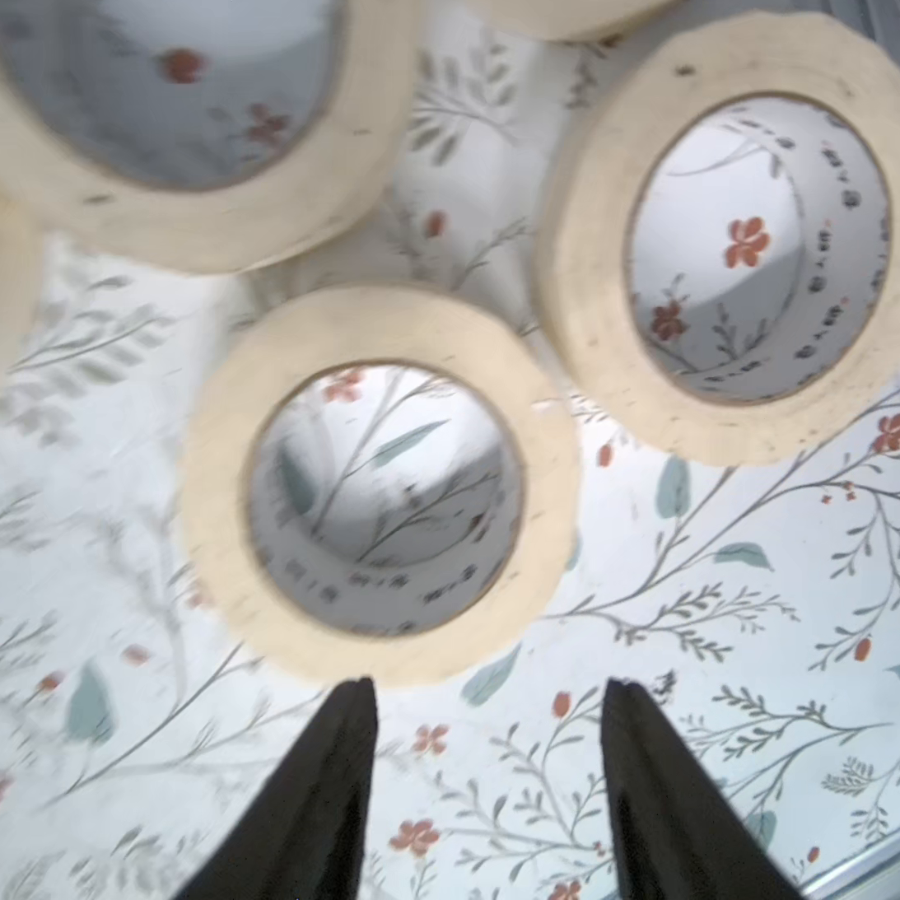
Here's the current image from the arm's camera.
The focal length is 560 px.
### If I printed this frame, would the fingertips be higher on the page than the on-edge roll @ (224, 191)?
No

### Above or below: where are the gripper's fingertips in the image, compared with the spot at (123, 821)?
Above

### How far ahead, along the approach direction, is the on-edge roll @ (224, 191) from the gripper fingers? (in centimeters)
8.1 centimeters

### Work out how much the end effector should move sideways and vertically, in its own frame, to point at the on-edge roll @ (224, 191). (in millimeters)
Left 68 millimeters, up 69 millimeters

